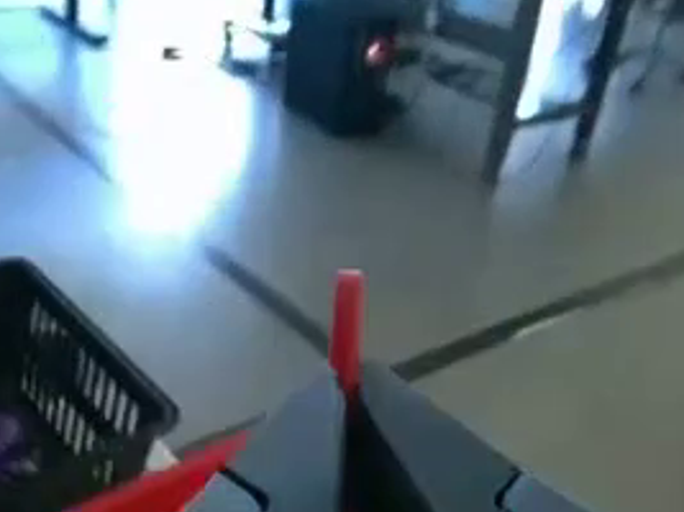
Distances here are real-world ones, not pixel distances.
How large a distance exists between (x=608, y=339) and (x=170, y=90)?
7.604 ft

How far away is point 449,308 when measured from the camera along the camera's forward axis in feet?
8.03

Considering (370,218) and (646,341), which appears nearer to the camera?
(646,341)

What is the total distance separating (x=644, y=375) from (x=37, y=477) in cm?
226.8

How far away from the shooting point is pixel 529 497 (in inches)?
2.82

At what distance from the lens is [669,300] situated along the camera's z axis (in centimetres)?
269.8

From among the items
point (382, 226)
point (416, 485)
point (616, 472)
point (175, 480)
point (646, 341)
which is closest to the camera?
point (416, 485)

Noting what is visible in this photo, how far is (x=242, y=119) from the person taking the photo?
365.4 cm

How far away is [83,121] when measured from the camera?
3.34 m

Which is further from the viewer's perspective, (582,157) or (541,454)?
(582,157)

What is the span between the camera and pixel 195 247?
252.6cm

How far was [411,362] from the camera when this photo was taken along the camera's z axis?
7.144 feet

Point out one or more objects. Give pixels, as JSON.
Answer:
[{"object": "thin red-orange rubber band", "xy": [347, 323]}]

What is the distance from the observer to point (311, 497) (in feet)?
0.23

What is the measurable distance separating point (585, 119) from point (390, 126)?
2.950 ft

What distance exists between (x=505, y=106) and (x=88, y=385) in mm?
3234

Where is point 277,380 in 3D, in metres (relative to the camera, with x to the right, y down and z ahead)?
(-0.156, 0.296, 1.981)

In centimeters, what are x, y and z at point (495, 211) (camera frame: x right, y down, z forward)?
(56.3, -16.5, 314.7)
